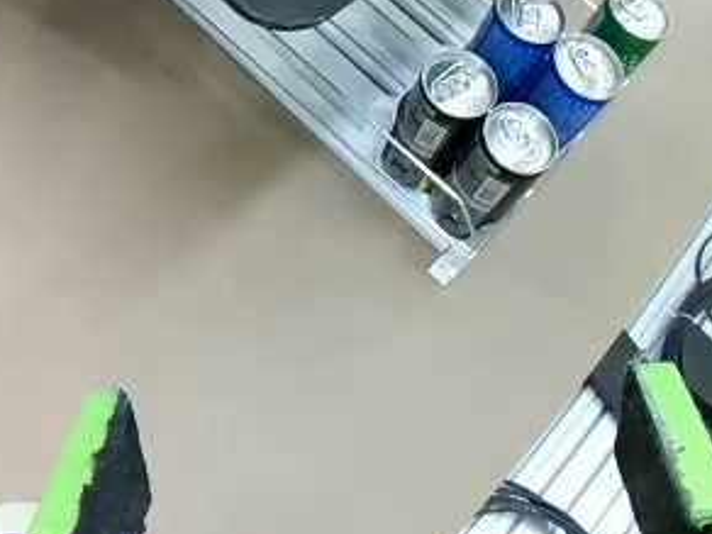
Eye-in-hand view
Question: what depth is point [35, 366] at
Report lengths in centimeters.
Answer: roughly 55.6 cm

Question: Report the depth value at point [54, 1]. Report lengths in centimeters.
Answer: roughly 64.8 cm

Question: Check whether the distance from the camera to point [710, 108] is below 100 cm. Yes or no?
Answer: yes

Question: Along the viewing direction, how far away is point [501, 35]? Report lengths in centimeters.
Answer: roughly 57.6 cm

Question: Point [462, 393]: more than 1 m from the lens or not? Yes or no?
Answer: no

